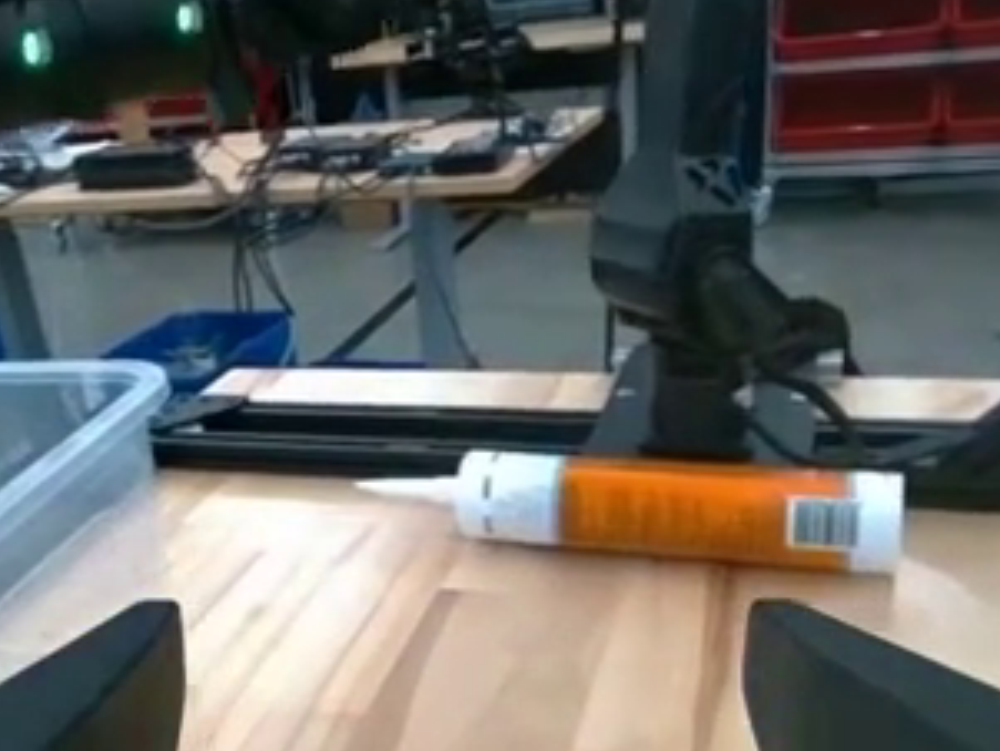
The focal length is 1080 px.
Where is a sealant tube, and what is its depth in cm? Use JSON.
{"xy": [672, 510], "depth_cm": 53.4}
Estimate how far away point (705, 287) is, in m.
0.563
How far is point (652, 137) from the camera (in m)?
0.550
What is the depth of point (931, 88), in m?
3.993
